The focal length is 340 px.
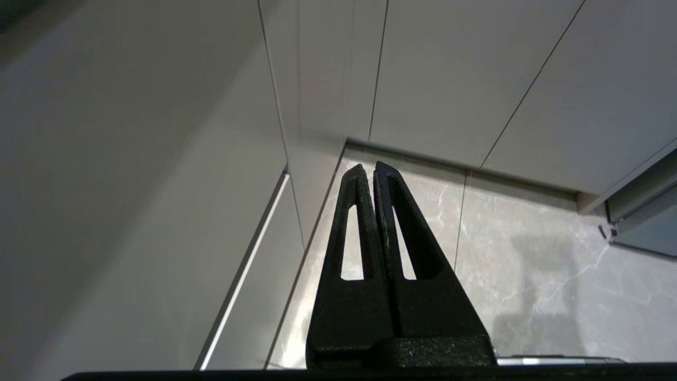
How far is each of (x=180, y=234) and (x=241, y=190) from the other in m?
0.101

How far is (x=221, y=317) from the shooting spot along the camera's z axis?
15.22 inches

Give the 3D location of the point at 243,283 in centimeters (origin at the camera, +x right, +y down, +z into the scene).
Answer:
(-11.5, 11.0, 42.3)

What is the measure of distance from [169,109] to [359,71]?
0.640 m

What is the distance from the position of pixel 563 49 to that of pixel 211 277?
702 mm

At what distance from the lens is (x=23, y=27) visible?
0.128 meters

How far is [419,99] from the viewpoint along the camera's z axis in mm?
816

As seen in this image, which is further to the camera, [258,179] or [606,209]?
[606,209]

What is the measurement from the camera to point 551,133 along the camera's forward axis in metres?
0.787

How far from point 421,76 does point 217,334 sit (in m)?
0.651

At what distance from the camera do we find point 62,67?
0.146 metres

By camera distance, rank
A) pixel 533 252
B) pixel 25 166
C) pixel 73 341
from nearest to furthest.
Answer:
pixel 25 166, pixel 73 341, pixel 533 252

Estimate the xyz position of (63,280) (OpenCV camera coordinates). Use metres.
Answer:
(-0.137, 0.044, 0.172)

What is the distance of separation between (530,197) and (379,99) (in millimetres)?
559

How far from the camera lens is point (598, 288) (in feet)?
2.945

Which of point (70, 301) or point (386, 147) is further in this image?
point (386, 147)

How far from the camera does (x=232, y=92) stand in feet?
0.955

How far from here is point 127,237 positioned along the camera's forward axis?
211 millimetres

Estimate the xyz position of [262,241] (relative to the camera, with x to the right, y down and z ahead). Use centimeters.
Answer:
(-9.9, 6.2, 45.8)

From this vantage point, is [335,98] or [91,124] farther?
[335,98]

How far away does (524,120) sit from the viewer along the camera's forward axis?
77.7cm

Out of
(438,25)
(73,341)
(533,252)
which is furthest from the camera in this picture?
(533,252)

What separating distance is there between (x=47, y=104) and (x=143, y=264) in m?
0.123
